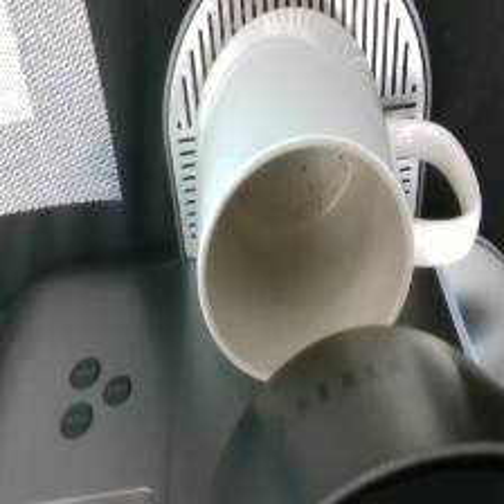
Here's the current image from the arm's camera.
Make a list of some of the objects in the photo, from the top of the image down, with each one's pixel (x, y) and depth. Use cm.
1. white woven cloth: [57, 147], 33.6 cm
2. white mug: [307, 230], 32.3 cm

